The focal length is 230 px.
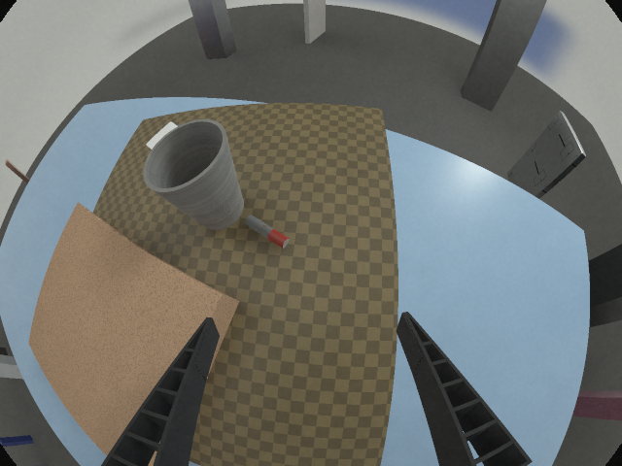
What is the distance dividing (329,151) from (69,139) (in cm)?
67.1

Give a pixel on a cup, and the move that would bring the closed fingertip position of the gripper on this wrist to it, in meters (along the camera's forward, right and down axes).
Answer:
[186,162], offset (0.071, -0.112, -0.114)

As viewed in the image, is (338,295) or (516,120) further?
(516,120)

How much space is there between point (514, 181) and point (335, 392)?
1.58 meters

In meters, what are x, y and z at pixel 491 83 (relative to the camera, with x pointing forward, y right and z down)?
(1.188, 1.430, -1.184)

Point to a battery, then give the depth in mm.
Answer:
(266, 231), 202 mm

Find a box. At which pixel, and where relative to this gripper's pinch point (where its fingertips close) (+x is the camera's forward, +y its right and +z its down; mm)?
(114, 323), offset (24, -166, 27)

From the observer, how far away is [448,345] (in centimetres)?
16.6

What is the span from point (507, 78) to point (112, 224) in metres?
2.30

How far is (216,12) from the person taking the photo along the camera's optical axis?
128.9 centimetres

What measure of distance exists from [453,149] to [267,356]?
1505 mm

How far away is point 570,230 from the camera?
0.20 m

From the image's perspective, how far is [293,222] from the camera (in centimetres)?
21.6

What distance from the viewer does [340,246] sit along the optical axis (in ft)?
0.68

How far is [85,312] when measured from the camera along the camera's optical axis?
0.14 metres

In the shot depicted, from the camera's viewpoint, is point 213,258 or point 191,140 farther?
point 213,258

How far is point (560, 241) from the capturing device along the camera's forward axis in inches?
7.77

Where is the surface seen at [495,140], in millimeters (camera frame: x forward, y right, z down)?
(1249, 1357, -684)

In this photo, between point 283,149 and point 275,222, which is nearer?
point 275,222

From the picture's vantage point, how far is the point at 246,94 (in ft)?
4.71
